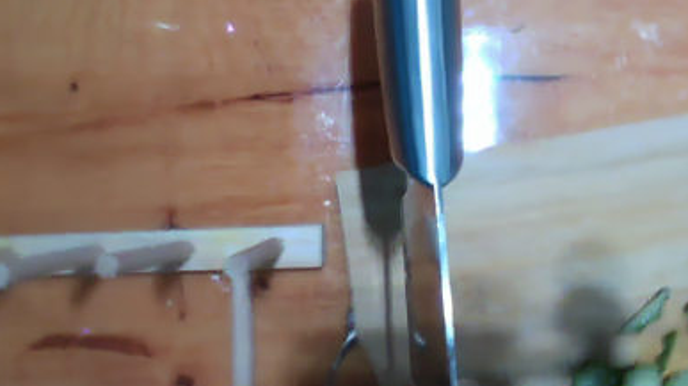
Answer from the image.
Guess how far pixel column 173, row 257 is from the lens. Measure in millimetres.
353 millimeters
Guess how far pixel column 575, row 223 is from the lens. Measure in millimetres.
358 millimeters
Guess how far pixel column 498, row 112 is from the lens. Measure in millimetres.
379 millimeters
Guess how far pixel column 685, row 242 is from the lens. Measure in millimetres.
355 millimeters
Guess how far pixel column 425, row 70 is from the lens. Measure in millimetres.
198 millimeters
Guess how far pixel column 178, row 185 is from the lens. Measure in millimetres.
389 millimeters
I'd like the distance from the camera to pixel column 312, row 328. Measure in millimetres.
382 millimeters
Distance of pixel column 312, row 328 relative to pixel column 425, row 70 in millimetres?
210 millimeters
